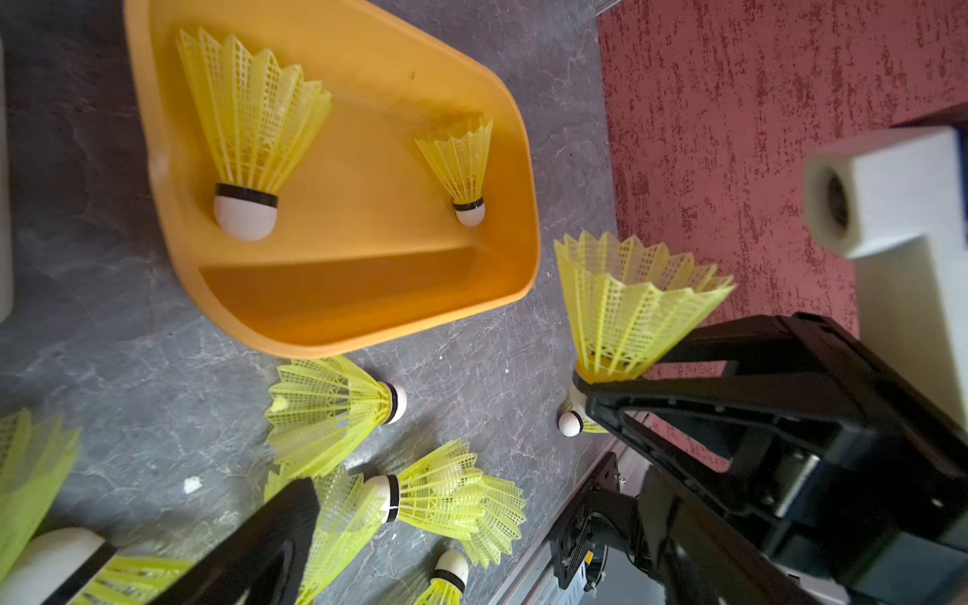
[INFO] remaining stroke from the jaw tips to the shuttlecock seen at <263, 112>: 111 mm
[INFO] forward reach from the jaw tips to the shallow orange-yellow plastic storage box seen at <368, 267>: 161 mm
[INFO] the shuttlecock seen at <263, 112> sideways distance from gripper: 97 mm to the left
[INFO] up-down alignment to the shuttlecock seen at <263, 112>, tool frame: 90 mm up
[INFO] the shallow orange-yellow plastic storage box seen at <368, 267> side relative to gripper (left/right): Left
